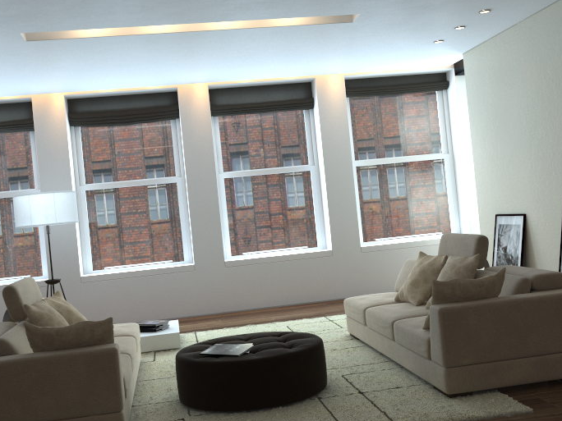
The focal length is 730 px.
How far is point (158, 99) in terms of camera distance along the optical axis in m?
9.72

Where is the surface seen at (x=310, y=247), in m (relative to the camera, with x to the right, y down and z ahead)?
(0.41, 0.51, 10.06)

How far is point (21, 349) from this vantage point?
4438 millimetres

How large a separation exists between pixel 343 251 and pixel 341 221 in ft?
1.31

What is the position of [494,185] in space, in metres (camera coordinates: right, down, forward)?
(2.50, -0.30, 8.55)

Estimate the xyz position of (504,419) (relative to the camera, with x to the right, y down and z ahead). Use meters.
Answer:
(1.25, 1.17, 4.10)

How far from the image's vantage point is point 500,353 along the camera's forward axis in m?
4.58

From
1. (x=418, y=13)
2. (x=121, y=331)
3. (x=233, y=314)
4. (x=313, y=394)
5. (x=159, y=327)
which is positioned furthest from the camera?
(x=233, y=314)

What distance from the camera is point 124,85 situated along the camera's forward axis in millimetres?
9000

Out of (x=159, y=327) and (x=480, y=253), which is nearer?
(x=480, y=253)

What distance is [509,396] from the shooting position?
14.9ft

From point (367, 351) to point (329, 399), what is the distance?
1.45m

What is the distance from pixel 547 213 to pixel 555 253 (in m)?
0.41

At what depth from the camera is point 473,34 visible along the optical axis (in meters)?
8.00

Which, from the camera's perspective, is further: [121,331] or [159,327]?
[159,327]

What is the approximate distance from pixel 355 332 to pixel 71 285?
4192mm

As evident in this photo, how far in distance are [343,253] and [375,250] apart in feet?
1.47

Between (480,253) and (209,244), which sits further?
(209,244)

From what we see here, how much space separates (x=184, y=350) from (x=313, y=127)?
5479 millimetres

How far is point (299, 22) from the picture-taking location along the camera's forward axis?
6.84 m

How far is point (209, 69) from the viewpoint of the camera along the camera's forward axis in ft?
27.9

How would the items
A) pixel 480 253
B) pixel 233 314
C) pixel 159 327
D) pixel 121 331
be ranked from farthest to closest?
pixel 233 314 > pixel 159 327 > pixel 121 331 > pixel 480 253

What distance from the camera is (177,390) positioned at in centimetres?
546
